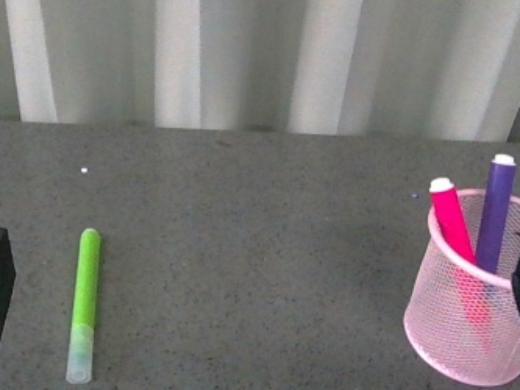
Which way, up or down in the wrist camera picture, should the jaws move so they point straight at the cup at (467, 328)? down
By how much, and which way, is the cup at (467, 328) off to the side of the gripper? right by 15.8 cm
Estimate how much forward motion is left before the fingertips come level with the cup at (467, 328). 19.4 cm
